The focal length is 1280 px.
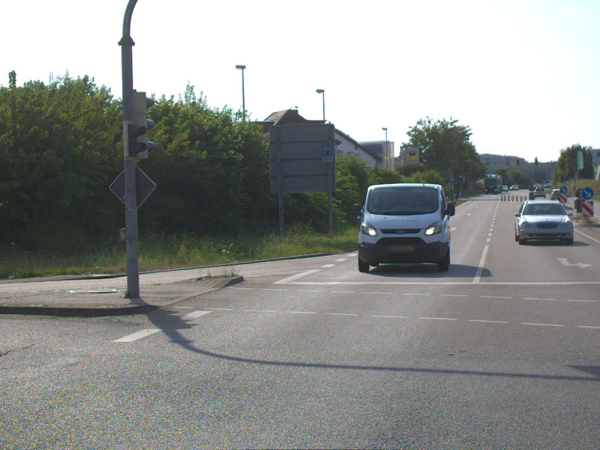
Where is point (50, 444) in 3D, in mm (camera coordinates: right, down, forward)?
(-1615, 1406, 8314)

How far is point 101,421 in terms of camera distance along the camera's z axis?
29.8 feet

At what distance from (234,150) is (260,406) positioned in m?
35.9

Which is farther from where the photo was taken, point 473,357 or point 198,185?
point 198,185

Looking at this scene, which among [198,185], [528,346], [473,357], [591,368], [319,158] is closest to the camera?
[591,368]

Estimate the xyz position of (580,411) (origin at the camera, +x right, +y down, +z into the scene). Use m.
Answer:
(2.08, 1.37, 9.52)

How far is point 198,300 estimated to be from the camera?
20.5 metres

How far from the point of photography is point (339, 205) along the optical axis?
187ft

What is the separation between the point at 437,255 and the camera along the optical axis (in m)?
27.4

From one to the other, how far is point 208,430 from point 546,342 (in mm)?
6254

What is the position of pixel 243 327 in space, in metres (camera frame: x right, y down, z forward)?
(-0.70, 1.27, 15.92)

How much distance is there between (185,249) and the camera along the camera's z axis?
3728 cm

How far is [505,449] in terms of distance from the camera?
26.3 feet

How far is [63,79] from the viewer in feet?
135

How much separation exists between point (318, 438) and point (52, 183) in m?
31.3

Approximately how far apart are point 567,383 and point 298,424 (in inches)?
122

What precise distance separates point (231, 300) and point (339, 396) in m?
10.4

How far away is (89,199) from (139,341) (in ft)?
91.1

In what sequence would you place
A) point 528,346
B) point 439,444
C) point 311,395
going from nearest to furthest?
point 439,444 → point 311,395 → point 528,346

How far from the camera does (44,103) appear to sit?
39.3m

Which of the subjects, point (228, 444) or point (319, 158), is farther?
point (319, 158)

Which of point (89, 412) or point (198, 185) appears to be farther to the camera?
point (198, 185)

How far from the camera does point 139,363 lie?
12564 millimetres
